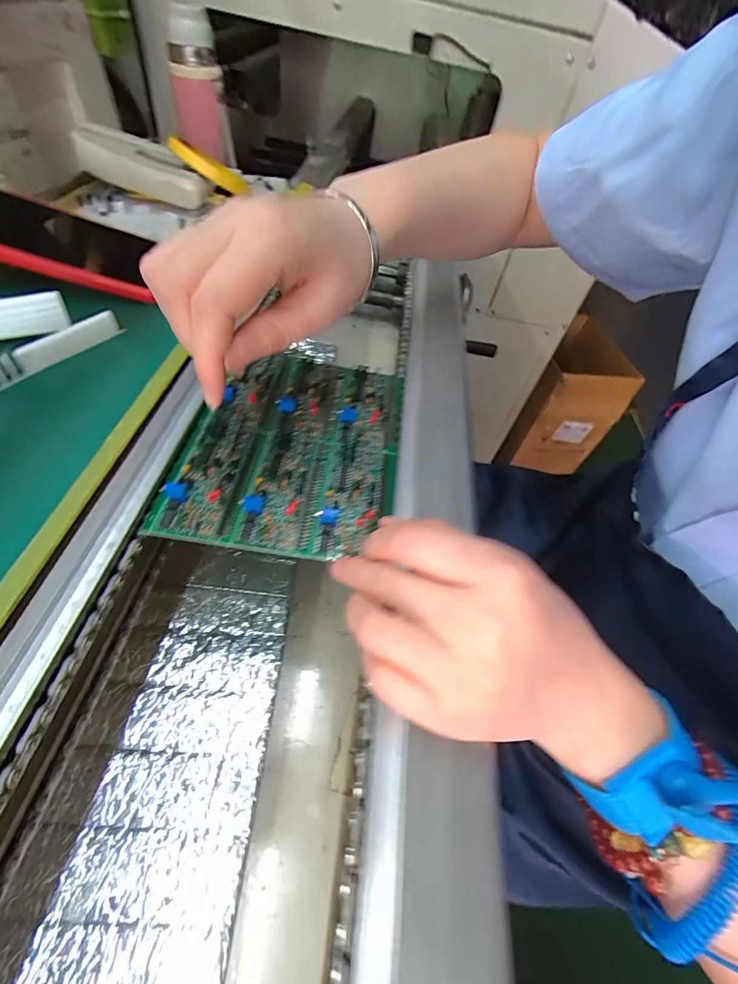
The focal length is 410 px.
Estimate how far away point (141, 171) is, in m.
0.360
